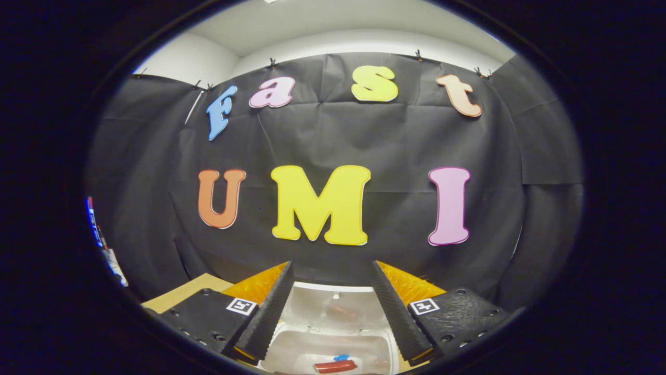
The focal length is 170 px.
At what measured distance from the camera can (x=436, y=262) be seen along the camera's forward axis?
48.1cm

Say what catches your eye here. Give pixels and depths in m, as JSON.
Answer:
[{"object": "square marker", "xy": [421, 307], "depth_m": 0.059}]

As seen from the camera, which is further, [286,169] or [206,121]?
[206,121]

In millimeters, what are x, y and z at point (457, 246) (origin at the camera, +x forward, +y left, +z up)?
(462, -447, -219)

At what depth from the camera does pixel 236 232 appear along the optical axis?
0.594 meters

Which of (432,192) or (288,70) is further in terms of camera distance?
(288,70)

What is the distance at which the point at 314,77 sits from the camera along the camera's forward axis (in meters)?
0.591

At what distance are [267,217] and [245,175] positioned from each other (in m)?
0.217

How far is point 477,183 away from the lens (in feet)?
1.421

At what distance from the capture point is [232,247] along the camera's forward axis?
1.944ft

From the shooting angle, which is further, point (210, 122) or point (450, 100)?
point (210, 122)

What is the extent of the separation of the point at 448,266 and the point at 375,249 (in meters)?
0.326

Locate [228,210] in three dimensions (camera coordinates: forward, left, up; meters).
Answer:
(0.603, 0.454, -0.081)

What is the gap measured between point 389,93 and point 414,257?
0.710 metres

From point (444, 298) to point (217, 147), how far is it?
909 millimetres

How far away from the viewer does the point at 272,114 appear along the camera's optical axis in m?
0.596

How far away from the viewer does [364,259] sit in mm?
537

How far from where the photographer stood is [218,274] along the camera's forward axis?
2.022 feet
